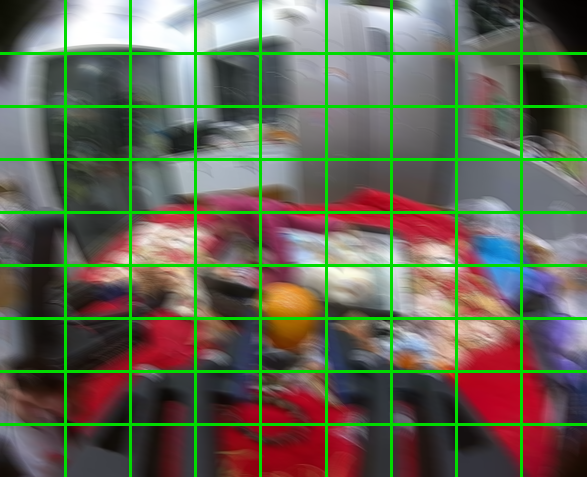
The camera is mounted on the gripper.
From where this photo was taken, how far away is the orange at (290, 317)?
114 millimetres
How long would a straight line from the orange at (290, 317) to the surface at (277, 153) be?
1745 millimetres
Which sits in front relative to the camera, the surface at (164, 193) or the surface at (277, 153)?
The surface at (277, 153)
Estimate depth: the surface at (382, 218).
516 millimetres
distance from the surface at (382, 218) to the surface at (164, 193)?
2324 millimetres
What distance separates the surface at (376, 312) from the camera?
247 millimetres
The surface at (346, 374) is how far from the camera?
67 millimetres
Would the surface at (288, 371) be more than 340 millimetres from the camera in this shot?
No
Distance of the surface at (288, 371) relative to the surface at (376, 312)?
122 millimetres
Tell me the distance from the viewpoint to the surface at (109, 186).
1608 millimetres
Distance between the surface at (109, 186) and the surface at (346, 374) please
2449 millimetres
